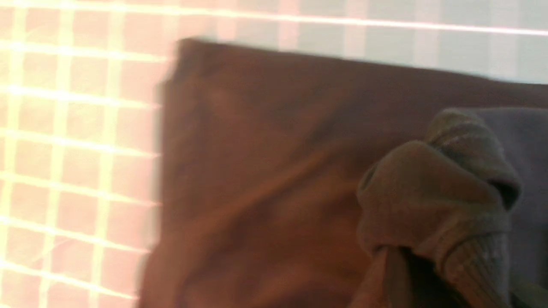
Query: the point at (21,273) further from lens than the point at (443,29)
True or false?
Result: True.
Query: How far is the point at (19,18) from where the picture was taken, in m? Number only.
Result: 0.360
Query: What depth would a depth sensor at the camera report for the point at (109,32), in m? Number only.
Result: 0.341
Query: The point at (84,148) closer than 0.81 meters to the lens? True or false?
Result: True.
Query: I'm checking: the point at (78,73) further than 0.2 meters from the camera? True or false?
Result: True.
